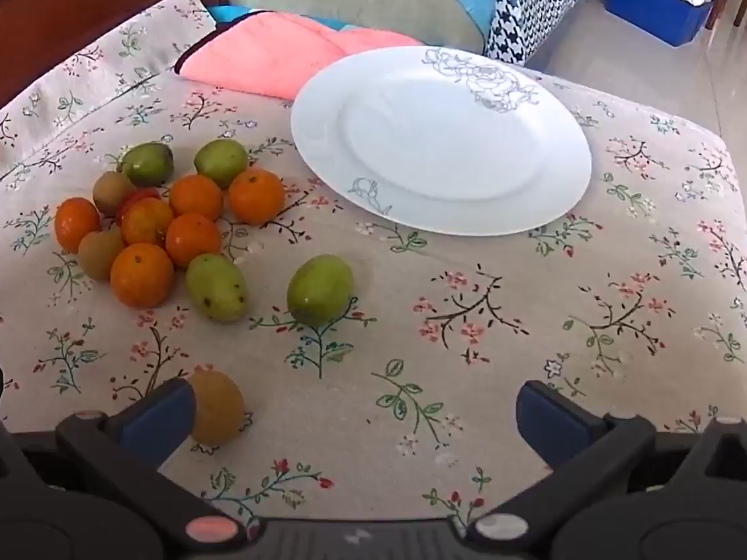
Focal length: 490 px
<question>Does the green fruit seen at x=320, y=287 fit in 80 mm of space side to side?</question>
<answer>Yes.</answer>
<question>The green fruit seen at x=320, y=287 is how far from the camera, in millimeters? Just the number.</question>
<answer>223</answer>
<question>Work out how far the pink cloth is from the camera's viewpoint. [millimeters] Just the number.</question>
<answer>372</answer>
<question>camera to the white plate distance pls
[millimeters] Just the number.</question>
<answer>325</answer>
